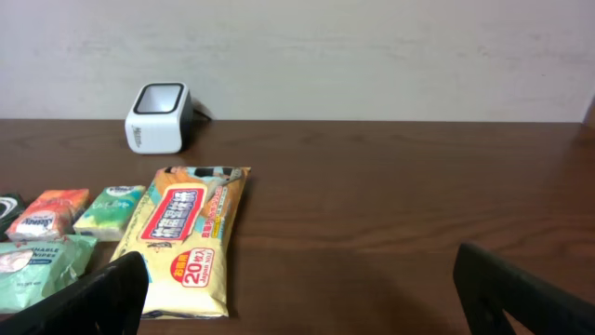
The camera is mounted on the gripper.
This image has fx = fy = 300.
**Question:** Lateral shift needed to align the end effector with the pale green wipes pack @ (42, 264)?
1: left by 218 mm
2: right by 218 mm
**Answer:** 1

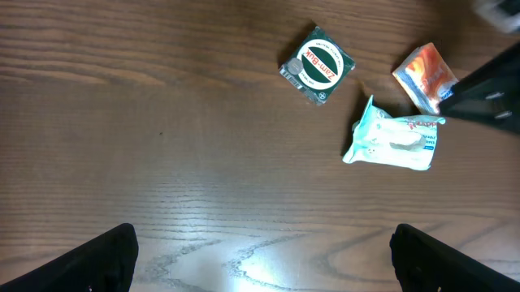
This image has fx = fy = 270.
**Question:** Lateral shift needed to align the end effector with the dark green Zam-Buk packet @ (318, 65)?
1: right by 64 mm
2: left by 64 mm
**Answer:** 1

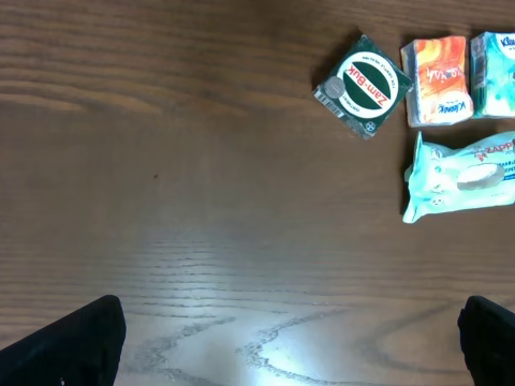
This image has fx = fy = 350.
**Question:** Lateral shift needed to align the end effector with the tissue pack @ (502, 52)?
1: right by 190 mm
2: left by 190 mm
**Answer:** 1

